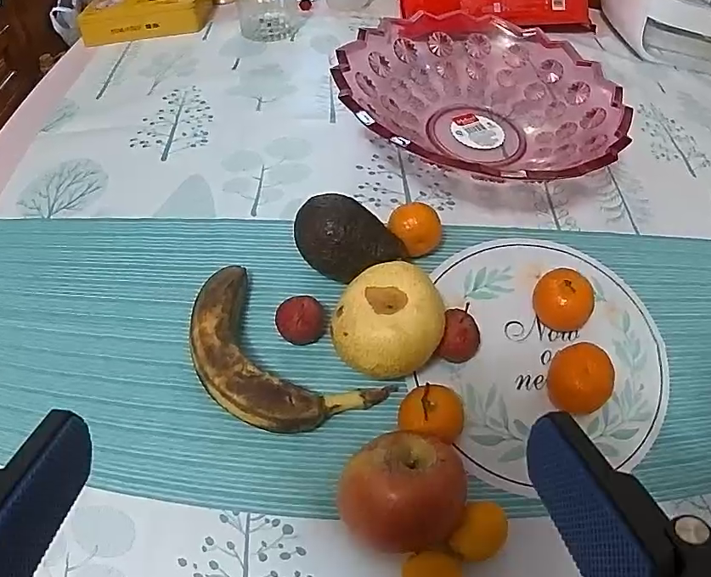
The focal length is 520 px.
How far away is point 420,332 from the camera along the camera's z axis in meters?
0.300

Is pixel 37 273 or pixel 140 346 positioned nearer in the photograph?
pixel 140 346

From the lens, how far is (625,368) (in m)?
0.342

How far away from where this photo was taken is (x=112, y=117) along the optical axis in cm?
51.0

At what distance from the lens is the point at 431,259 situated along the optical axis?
0.396 metres

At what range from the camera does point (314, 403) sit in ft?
1.006

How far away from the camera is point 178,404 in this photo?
32.2cm

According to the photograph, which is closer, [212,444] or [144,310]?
[212,444]

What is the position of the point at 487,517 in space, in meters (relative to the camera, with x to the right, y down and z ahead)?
(0.073, 0.124, 0.259)

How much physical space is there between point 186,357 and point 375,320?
0.449 feet

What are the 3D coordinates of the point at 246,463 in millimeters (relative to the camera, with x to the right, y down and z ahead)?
(-65, 108, 302)

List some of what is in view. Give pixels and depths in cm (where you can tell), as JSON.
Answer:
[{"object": "yellow tin", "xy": [147, 12], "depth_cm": 59.2}, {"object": "dark avocado", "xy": [345, 237], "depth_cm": 34.7}, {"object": "browned banana", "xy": [243, 360], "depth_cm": 31.4}, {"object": "red apple", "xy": [402, 491], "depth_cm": 24.1}, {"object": "pink glass bowl", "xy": [485, 97]}, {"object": "yellow pear", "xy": [389, 319], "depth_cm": 29.9}]

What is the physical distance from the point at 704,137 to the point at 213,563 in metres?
0.656

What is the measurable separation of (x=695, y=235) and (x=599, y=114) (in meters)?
0.147

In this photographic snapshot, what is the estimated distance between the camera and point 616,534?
0.247 feet

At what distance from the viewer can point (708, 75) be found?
0.605 metres

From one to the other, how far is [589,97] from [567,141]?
60 mm

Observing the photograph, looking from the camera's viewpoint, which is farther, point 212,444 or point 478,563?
point 212,444
